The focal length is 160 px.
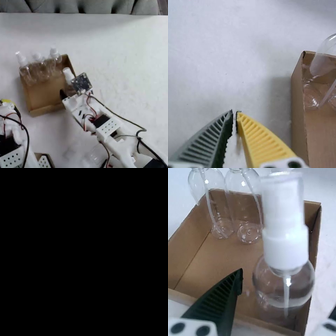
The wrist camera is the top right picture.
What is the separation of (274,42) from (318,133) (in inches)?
5.07

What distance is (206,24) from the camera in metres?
0.223

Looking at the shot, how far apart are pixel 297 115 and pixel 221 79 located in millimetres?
95

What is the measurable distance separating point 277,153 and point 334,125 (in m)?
0.127

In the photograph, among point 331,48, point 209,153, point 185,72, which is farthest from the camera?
point 185,72

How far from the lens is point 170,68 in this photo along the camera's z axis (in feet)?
0.609

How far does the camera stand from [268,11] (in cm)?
25.5

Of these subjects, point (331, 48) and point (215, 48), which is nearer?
point (331, 48)

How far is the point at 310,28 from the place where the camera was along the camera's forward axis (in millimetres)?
249

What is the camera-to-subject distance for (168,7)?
22.4cm

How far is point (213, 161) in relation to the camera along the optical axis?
0.080m

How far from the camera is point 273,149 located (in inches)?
3.53

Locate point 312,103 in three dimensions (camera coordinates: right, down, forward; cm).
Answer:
(7.0, 2.2, 19.2)

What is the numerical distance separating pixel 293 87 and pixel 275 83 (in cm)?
2.1

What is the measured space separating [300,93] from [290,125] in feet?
0.133

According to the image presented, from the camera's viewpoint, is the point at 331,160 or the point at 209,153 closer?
the point at 209,153

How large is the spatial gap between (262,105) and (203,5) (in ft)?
0.579

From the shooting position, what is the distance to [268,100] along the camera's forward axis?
7.34 inches

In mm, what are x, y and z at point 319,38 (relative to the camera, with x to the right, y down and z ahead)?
(100, -68, 243)

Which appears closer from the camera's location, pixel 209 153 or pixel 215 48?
pixel 209 153

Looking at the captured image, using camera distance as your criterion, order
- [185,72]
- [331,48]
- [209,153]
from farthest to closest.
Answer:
[185,72] > [331,48] > [209,153]

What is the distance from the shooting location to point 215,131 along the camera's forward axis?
0.341 ft

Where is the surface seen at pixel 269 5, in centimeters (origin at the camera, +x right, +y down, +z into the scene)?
(2.9, -12.7, 26.1)
